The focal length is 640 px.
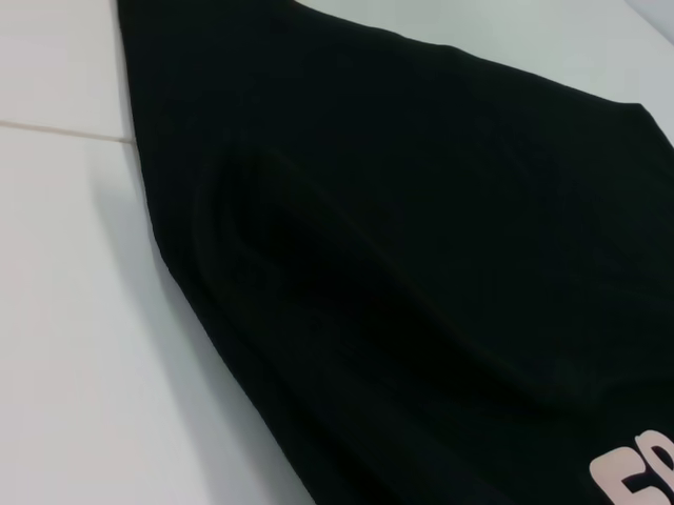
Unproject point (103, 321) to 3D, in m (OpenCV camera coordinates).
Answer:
(-0.081, 0.023, 0.231)

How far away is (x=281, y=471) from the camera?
0.721 feet

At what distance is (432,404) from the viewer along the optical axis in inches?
10.35

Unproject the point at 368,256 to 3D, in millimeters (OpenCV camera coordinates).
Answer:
(16, 0, 270)

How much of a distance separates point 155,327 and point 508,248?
0.721ft

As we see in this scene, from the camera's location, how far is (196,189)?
0.29m

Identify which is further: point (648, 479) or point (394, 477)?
point (648, 479)

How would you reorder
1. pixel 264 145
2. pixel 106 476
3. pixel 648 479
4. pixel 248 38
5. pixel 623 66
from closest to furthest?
pixel 106 476, pixel 648 479, pixel 264 145, pixel 248 38, pixel 623 66

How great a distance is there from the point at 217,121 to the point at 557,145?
0.29m

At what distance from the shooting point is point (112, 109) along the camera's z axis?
0.31m

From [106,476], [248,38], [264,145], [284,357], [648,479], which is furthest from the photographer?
[248,38]

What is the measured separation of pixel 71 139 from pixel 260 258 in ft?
0.33

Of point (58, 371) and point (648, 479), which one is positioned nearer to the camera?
point (58, 371)

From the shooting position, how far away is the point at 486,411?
27.4cm

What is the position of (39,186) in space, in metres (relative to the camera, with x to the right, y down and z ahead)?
(-0.117, -0.028, 0.261)

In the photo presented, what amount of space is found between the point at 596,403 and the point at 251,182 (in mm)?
193

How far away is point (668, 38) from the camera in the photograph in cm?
96.8

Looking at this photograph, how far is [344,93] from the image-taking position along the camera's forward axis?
0.42 m

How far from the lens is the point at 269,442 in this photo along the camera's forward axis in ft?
0.74

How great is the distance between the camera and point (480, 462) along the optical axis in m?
0.25

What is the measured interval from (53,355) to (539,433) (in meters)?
0.20
